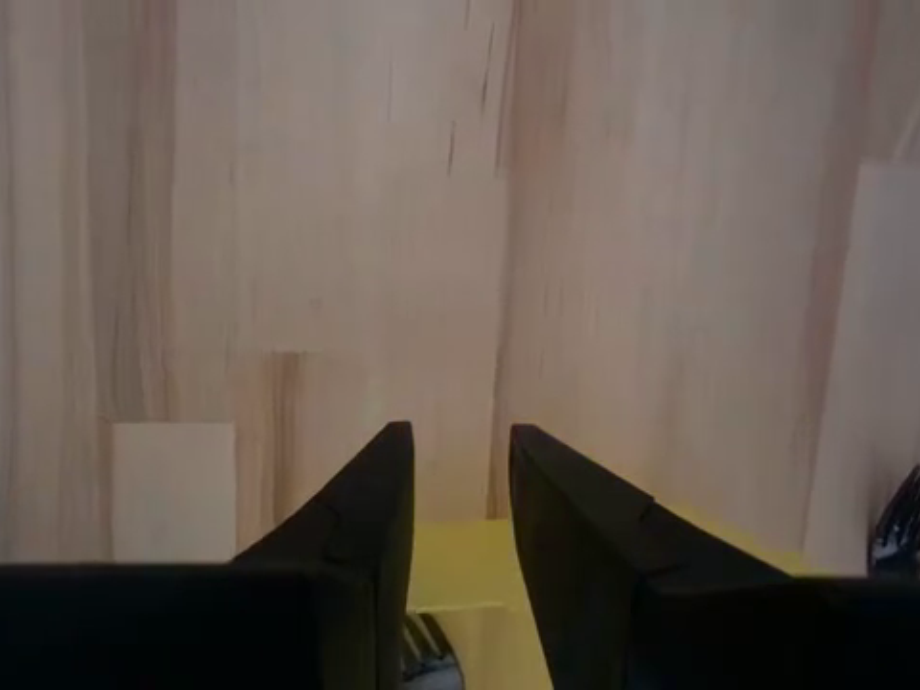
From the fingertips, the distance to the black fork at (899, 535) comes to 25.5 centimeters.
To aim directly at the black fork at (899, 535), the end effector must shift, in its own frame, down.
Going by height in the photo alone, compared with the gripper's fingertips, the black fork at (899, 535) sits lower.
